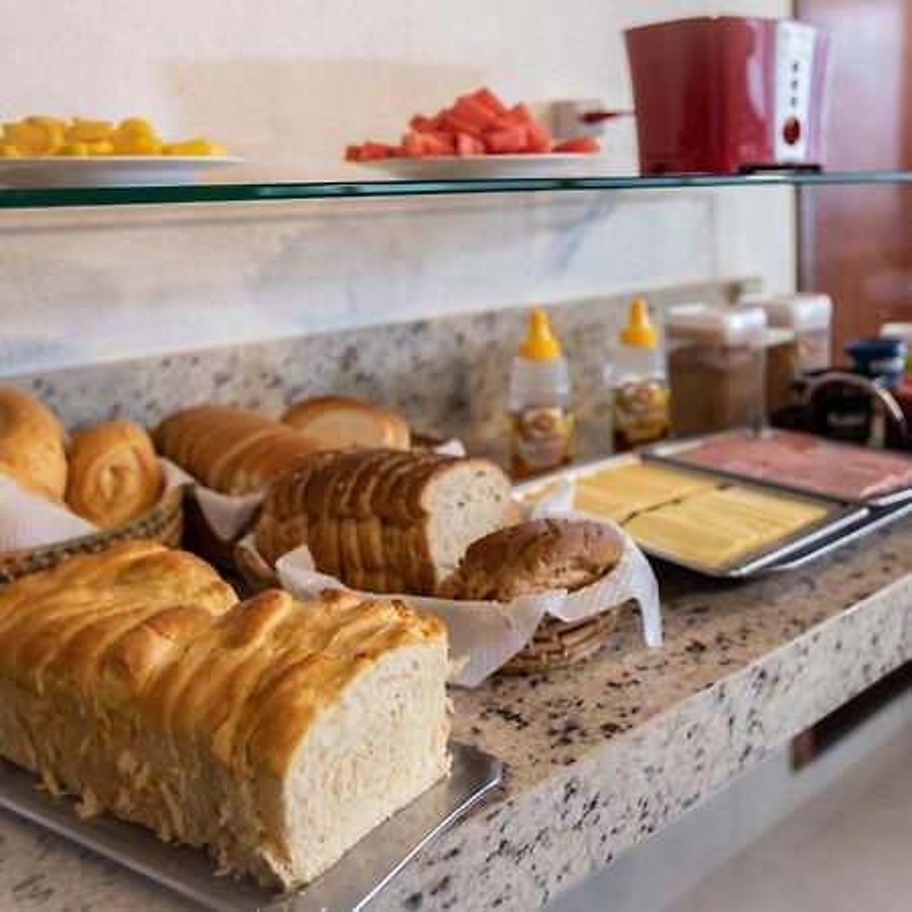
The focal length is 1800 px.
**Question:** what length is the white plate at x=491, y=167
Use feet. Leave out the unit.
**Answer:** 0.8

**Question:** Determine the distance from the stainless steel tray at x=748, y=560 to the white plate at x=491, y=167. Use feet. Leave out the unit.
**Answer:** 1.4

